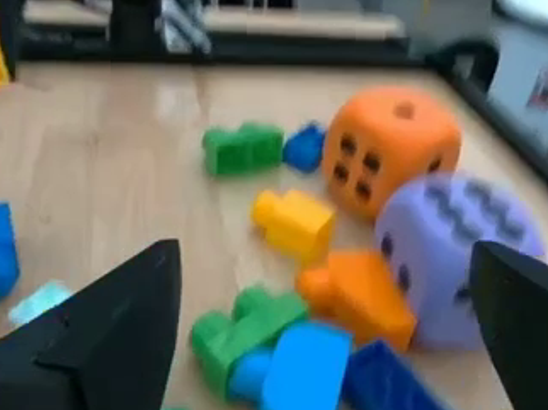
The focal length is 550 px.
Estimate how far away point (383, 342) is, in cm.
30.9
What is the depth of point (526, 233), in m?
0.32
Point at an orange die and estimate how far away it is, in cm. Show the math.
Pixel: (393, 133)
Opposite edges: (327, 178), (443, 109)
Size in pixels = sqrt((443 - 327)**2 + (178 - 109)**2) = 135 px
Real size ~ 10.4 cm
Distance from the camera = focal length * real size / size in pixels = 550 * 10.4 / 135 = 42.4 cm
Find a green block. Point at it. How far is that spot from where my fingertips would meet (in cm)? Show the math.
Where the fingertips would meet: pixel (329, 263), depth ~ 10.9 cm
Green block: pixel (227, 337), depth ~ 28.8 cm
Forward = object depth - fingertip depth = 28.8 - 10.9 = 17.9 cm
Right of the fingertips ~ -3.6 cm
Down from the fingertips ~ 7.0 cm
Distance = sqrt(forward**2 + right**2 + down**2) = sqrt(17.9**2 + (-3.6)**2 + 7.0**2) = 19.6 cm
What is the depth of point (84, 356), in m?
0.06
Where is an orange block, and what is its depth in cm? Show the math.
Pixel: (348, 288)
Opposite edges: (329, 256), (379, 337)
Size in pixels = sqrt((379 - 329)**2 + (337 - 256)**2) = 95 px
Real size ~ 5.8 cm
Distance from the camera = focal length * real size / size in pixels = 550 * 5.8 / 95 = 33.6 cm
